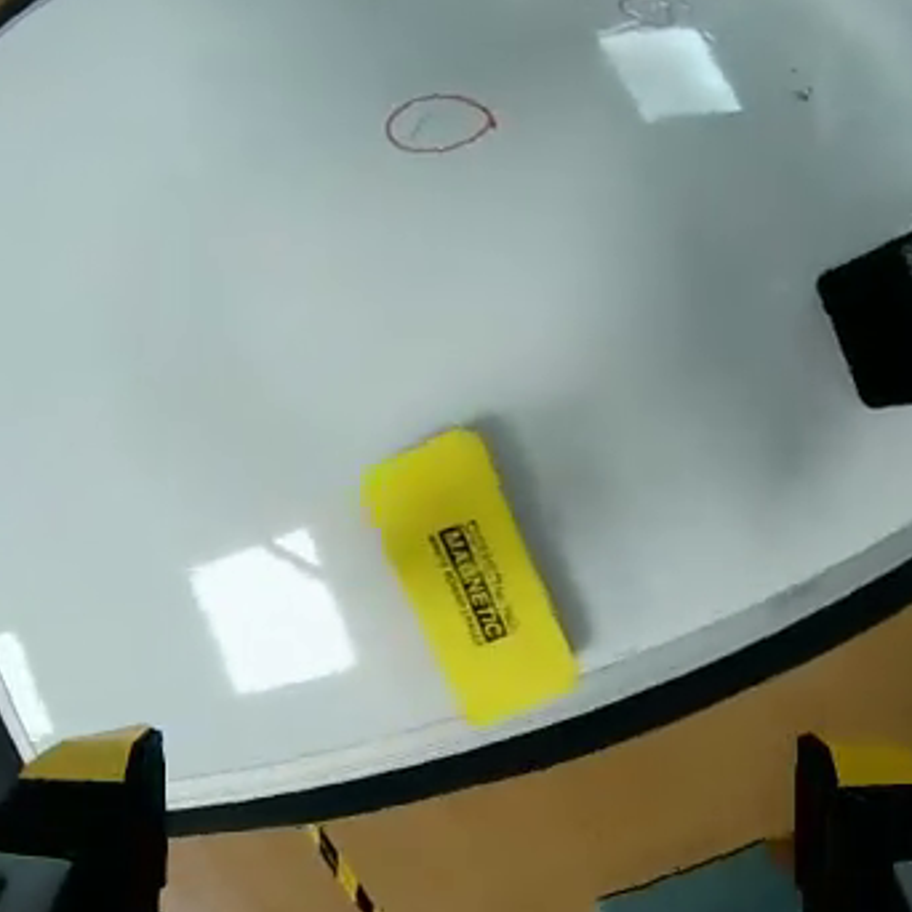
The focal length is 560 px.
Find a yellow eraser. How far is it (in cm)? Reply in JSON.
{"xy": [457, 553], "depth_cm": 20.3}
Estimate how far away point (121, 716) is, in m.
0.230
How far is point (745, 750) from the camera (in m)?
1.063
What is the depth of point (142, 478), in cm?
22.3
